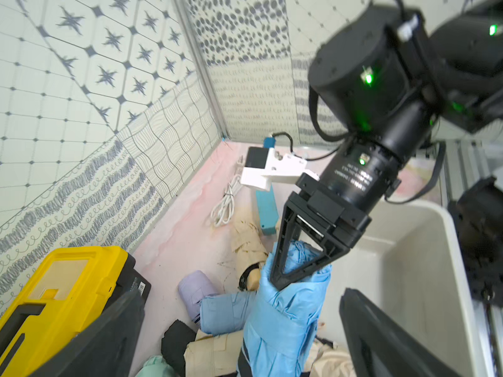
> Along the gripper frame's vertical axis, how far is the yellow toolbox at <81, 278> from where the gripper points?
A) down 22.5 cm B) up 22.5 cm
A
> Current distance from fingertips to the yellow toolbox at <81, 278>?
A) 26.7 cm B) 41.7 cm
B
